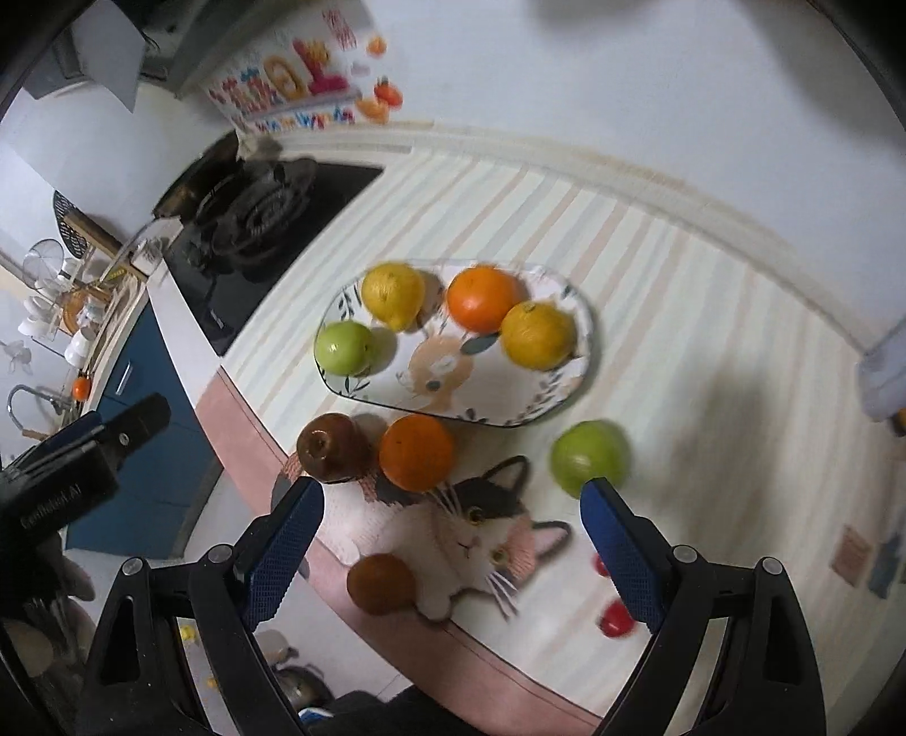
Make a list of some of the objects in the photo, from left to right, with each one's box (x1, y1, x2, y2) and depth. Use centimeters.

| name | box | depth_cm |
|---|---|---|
| black frying pan | [152, 131, 240, 224] | 56.1 |
| black gas stove | [165, 159, 382, 356] | 52.1 |
| dark red apple | [296, 413, 374, 483] | 27.8 |
| green apple | [314, 320, 373, 376] | 30.7 |
| white oval plate | [318, 260, 594, 427] | 32.7 |
| orange fruit | [347, 554, 416, 615] | 23.2 |
| yellow lemon | [361, 262, 425, 332] | 30.6 |
| small red tomato | [374, 77, 403, 109] | 39.9 |
| orange fruit | [378, 414, 455, 493] | 26.2 |
| orange fruit | [446, 265, 520, 335] | 28.5 |
| yellow lemon | [501, 301, 576, 371] | 25.5 |
| green apple | [549, 420, 631, 498] | 22.6 |
| small red tomato | [599, 599, 636, 638] | 19.4 |

